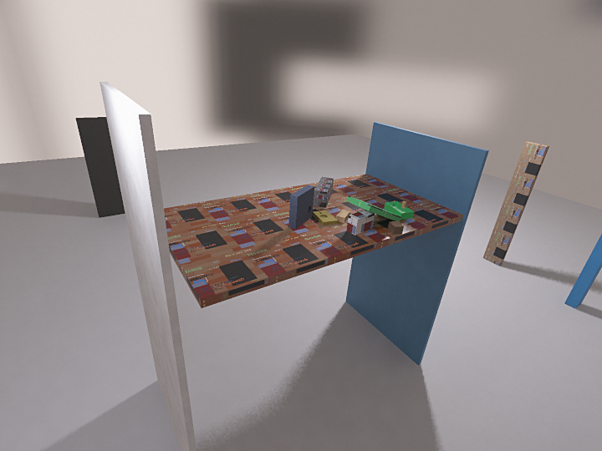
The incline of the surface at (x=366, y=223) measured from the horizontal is 90°.
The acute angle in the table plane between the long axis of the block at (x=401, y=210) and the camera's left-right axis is 68°.
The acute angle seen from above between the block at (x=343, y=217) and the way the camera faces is 24°.
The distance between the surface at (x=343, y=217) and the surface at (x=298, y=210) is 18.4 cm.
